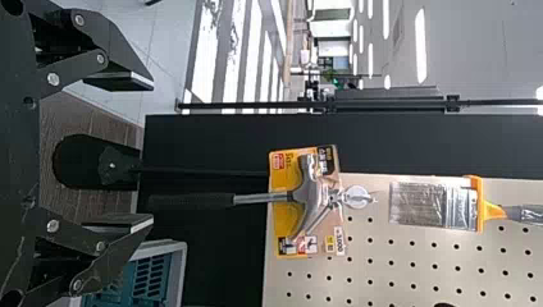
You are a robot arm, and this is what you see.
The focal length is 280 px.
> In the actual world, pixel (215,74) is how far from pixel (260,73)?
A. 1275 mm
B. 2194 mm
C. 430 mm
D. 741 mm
A. 1275 mm
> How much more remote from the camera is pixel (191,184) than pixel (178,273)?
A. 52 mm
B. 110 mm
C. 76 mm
C. 76 mm
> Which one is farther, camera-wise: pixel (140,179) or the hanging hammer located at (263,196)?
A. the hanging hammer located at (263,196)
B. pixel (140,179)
B. pixel (140,179)
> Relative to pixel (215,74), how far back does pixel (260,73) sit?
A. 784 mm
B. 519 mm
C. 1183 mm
C. 1183 mm
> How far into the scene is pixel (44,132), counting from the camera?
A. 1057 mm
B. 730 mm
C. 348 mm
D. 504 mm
C. 348 mm
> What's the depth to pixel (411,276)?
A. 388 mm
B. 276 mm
A. 388 mm
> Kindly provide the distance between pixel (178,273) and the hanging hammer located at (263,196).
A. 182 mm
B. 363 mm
A. 182 mm
